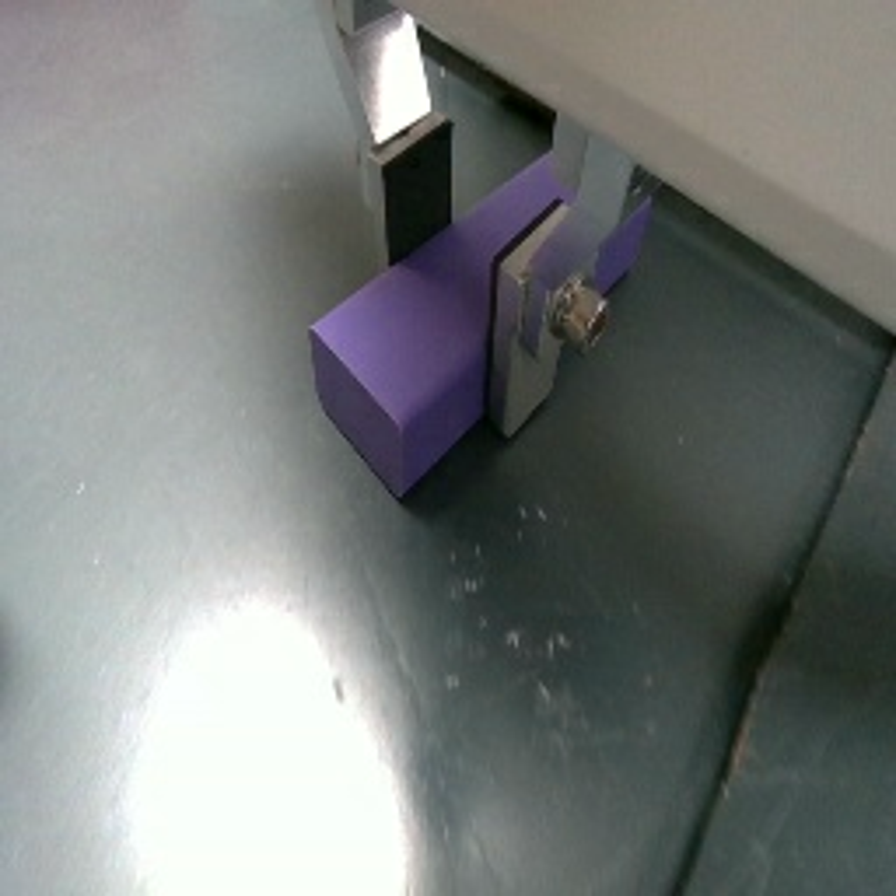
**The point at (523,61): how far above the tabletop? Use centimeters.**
7.4 centimetres.

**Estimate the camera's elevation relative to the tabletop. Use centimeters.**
10.9 centimetres.

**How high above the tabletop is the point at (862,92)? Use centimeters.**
8.6 centimetres.

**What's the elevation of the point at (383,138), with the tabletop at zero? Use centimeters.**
3.4 centimetres.

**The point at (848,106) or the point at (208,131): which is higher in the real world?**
The point at (848,106).

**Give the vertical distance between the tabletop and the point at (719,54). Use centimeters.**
8.4 centimetres.

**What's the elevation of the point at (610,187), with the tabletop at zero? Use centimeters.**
5.3 centimetres.

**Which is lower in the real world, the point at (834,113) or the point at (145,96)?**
The point at (145,96).

